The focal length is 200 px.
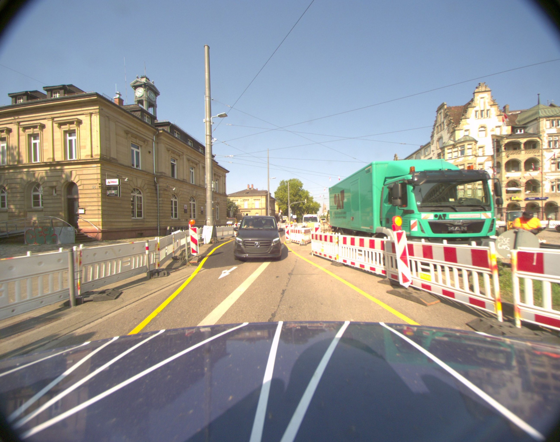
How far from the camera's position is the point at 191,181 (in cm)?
2429

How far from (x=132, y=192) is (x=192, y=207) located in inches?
304

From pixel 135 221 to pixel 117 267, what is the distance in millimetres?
14735

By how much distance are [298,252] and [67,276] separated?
8563 mm

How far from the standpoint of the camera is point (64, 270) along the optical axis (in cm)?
372

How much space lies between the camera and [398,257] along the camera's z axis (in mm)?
3886

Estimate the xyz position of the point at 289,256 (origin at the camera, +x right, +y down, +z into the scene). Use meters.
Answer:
(0.40, 1.62, 9.71)

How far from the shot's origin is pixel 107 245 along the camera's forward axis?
12.9m

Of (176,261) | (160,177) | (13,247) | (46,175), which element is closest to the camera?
(176,261)

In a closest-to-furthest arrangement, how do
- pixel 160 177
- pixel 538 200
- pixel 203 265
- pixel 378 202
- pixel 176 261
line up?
pixel 378 202 < pixel 203 265 < pixel 176 261 < pixel 160 177 < pixel 538 200

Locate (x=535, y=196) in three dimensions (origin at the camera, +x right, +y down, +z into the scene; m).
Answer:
(41.80, -4.39, 32.31)

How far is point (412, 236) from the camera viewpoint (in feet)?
17.2

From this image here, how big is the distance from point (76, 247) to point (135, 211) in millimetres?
5746

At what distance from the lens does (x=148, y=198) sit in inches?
709

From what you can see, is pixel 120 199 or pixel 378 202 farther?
pixel 120 199

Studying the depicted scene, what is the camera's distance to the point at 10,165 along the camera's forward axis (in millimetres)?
15479

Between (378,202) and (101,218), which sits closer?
(378,202)

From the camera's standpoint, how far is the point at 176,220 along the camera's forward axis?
21108 mm

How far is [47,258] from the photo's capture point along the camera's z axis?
9049 mm

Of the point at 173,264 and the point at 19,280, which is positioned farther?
the point at 173,264

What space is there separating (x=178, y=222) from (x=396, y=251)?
72.3 ft

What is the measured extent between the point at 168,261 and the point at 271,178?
26632 millimetres

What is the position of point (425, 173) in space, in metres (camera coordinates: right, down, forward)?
(4.07, -1.41, 5.55)
